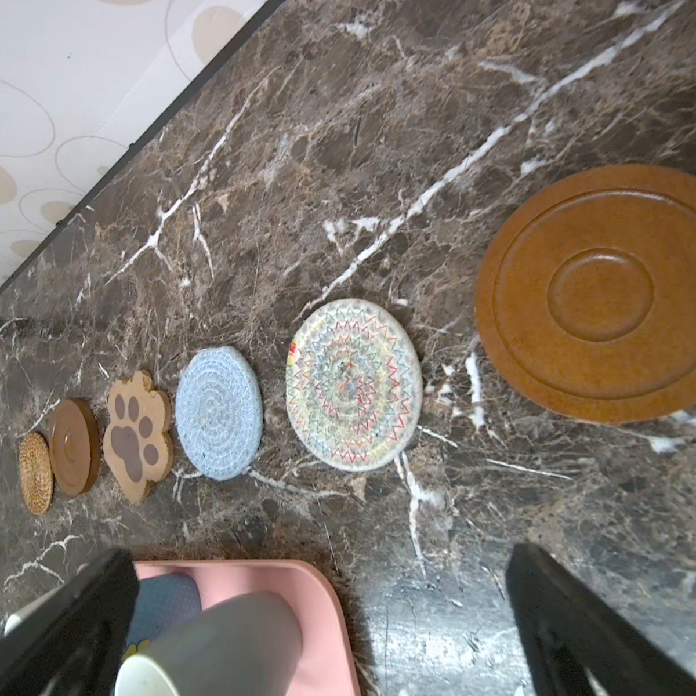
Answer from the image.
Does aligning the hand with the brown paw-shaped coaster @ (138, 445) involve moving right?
no
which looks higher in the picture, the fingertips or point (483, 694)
the fingertips
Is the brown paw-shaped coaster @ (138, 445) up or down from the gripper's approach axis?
down
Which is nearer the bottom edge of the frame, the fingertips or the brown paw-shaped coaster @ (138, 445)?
the fingertips
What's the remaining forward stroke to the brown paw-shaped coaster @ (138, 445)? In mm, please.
251 millimeters
